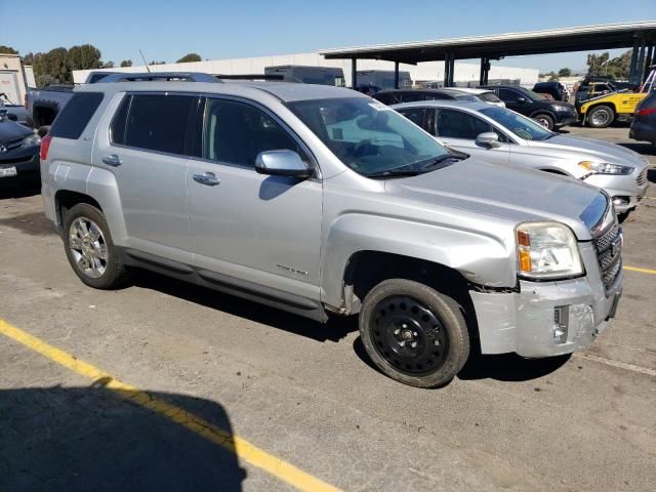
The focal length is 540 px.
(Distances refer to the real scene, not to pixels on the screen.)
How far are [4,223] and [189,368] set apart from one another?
5762 mm

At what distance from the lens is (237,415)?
125 inches

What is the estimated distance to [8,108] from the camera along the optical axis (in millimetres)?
17203

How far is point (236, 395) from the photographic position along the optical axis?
340 centimetres

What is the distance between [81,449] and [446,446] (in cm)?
196

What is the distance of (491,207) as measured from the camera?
10.3 feet

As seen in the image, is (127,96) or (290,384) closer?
(290,384)

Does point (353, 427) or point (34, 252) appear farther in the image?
point (34, 252)

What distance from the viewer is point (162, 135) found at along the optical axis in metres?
4.36

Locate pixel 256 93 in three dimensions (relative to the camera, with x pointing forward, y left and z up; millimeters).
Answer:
(3887, 512, 1094)

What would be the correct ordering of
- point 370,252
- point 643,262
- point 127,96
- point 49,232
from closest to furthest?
point 370,252 → point 127,96 → point 643,262 → point 49,232

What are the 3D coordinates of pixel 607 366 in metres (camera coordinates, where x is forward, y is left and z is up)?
(3.75, -1.94, -0.84)

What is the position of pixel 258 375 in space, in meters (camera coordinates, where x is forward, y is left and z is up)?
(3.64, 0.47, -0.87)

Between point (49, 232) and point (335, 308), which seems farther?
point (49, 232)

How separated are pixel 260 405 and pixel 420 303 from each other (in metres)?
1.15

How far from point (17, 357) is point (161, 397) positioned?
130 centimetres

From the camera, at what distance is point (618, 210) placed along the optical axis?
6.91 metres

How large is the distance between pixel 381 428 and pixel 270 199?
5.38 feet

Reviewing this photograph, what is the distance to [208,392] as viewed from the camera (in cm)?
343

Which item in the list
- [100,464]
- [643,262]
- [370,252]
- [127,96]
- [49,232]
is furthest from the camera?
[49,232]

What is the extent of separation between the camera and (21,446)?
115 inches

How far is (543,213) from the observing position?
3090 mm

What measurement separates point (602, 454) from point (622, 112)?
72.5 ft
